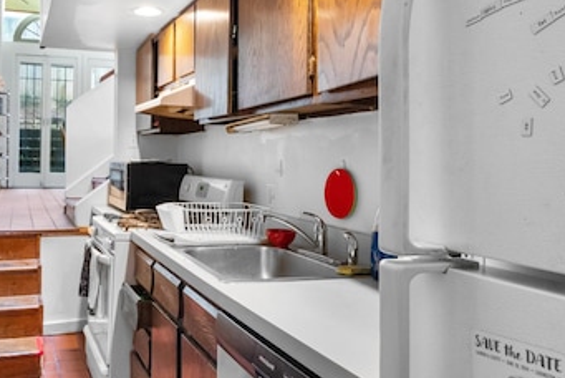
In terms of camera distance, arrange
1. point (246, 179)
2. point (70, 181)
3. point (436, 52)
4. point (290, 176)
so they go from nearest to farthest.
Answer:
point (436, 52), point (290, 176), point (246, 179), point (70, 181)

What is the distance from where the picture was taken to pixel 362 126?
2.18m

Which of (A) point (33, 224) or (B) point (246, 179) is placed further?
(A) point (33, 224)

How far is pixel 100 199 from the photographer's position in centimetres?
463

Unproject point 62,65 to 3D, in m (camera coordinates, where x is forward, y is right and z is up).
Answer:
(8.07, -3.08, 1.73)

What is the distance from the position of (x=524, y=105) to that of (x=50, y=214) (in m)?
5.22

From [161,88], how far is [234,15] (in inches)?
56.8

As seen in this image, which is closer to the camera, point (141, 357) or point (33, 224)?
point (141, 357)

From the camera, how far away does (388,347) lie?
671mm

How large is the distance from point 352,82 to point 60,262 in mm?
3406

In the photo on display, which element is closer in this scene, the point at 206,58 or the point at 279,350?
the point at 279,350

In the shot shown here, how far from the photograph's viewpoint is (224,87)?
2655mm

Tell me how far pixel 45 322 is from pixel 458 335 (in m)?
4.34

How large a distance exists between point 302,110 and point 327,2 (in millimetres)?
520

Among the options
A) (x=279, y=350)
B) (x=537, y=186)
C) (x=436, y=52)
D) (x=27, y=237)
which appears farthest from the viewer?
(x=27, y=237)

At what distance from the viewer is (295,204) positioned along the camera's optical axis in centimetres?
272

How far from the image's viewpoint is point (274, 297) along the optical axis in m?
1.69

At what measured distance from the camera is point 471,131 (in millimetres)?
596

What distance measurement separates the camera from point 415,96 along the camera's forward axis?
672 millimetres

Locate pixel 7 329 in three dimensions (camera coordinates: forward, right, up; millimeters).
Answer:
(3699, -1716, -867)

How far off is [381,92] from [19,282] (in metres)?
3.79

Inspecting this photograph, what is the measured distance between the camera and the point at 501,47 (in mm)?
554

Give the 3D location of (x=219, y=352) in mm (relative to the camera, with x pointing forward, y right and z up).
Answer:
(1743, -184, -470)
